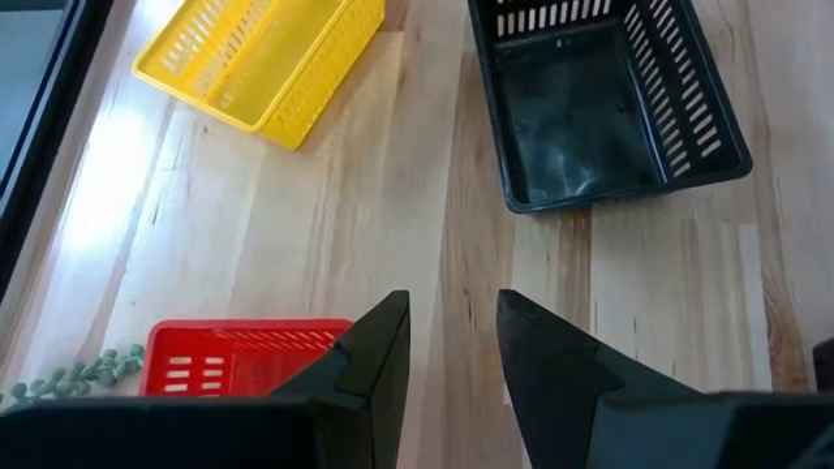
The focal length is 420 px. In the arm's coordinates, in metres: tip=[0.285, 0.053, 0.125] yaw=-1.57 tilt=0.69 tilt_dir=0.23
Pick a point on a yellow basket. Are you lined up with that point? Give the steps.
Yellow basket: at (253, 57)
Where the gripper would land if lowered vertically: (484, 347)
Error right in the image ≈ -0.168 m
Error up in the image ≈ 0.222 m
Image right, in the arm's axes = (cos(yaw), sin(yaw)) = (cos(-1.57), sin(-1.57)) = (0.001, -1.000)
Image up, in the arm's axes = (-sin(yaw), cos(yaw)) = (1.000, 0.001)
Move = error right * image right + error up * image up = -0.168 * (0.001, -1.000) + 0.222 * (1.000, 0.001) = (0.222, 0.168) m
Goal = tip + move = (0.285, 0.053) + (0.222, 0.168) = (0.507, 0.221) m
Distance to move = sqrt(0.222^2 + 0.168^2) = 0.278 m
Lined up (within 0.02 m)? 0.278 >= 0.02, so no
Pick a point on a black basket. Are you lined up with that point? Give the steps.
Black basket: at (615, 125)
Where the gripper would land if lowered vertically: (484, 347)
Error right in the image ≈ 0.089 m
Error up in the image ≈ 0.133 m
Image right, in the arm's axes = (cos(yaw), sin(yaw)) = (cos(-1.57), sin(-1.57)) = (0.001, -1.000)
Image up, in the arm's axes = (-sin(yaw), cos(yaw)) = (1.000, 0.001)
Move = error right * image right + error up * image up = 0.089 * (0.001, -1.000) + 0.133 * (1.000, 0.001) = (0.133, -0.089) m
Goal = tip + move = (0.285, 0.053) + (0.133, -0.089) = (0.418, -0.036) m
Distance to move = sqrt(0.133^2 + (-0.089)^2) = 0.160 m
Lined up (within 0.02 m)? 0.160 >= 0.02, so no
